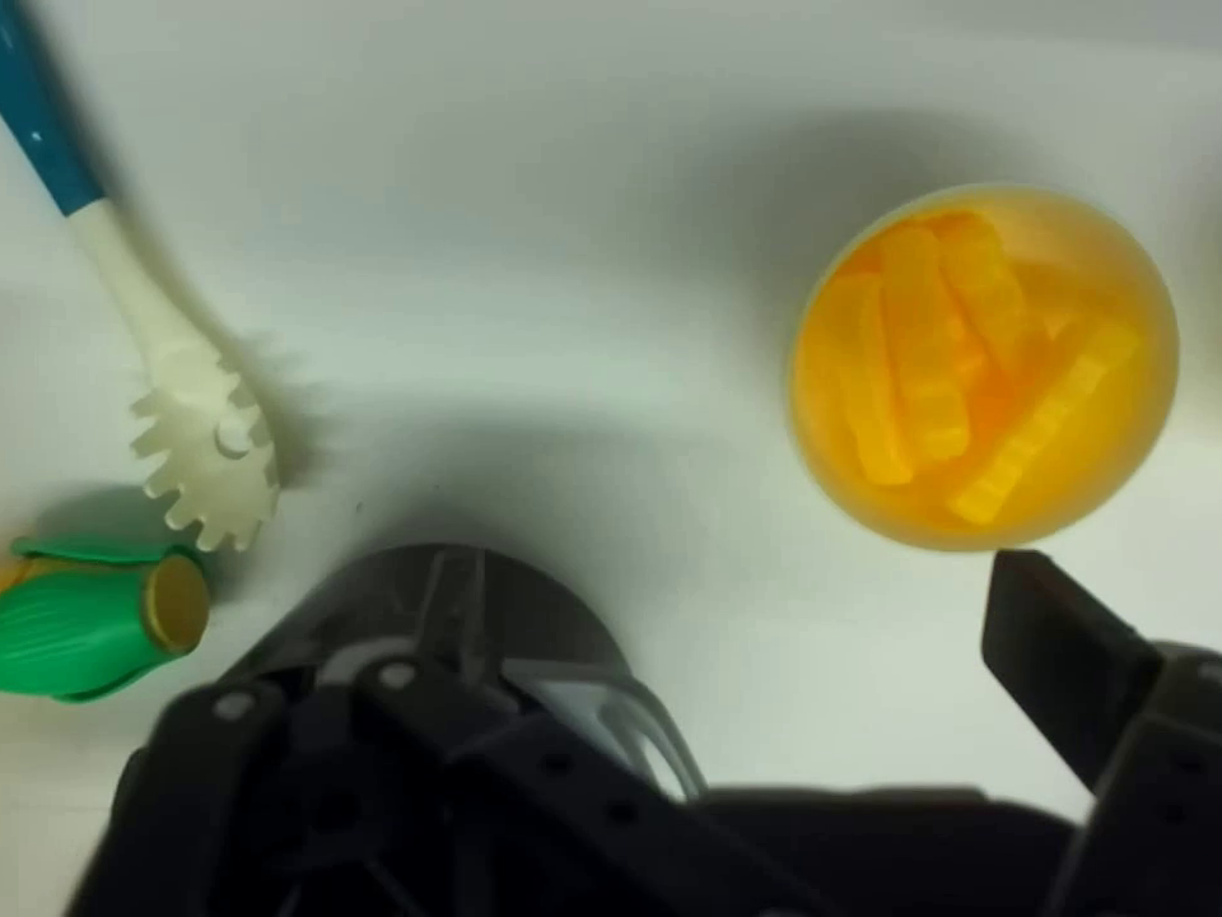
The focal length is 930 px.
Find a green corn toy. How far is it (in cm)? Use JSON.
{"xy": [64, 625], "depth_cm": 24.0}
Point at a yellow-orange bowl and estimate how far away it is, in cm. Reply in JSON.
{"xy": [1111, 273], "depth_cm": 19.2}
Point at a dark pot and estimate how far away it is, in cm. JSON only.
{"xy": [547, 604], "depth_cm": 24.6}
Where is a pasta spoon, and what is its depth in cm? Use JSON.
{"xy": [209, 438], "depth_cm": 24.9}
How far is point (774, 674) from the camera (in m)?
0.265
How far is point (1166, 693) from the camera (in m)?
0.111
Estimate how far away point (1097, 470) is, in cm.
20.2
